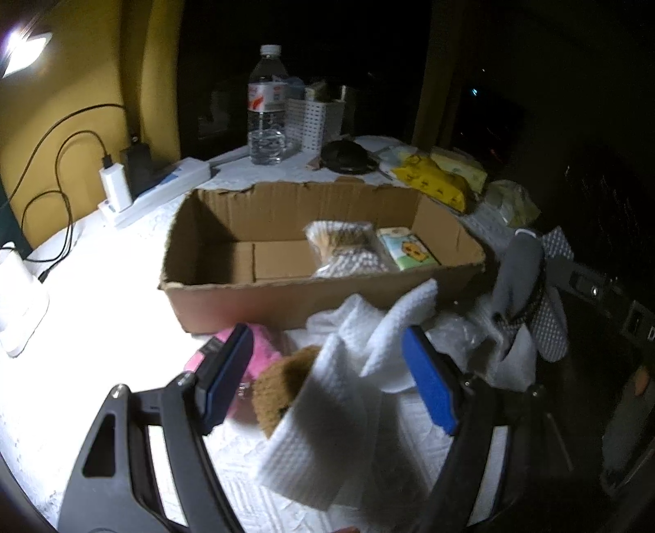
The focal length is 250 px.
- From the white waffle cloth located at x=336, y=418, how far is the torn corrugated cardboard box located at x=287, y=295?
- Approximately 3.2 inches.
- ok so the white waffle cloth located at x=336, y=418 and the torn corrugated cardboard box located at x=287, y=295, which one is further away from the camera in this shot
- The torn corrugated cardboard box.
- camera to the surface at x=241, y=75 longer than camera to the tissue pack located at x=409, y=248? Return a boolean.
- True
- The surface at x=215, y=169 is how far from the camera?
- Approximately 15.7 inches.
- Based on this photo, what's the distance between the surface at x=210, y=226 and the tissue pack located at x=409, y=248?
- Approximately 8.1 inches.
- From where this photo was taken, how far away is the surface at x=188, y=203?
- Approximately 8.0 inches.
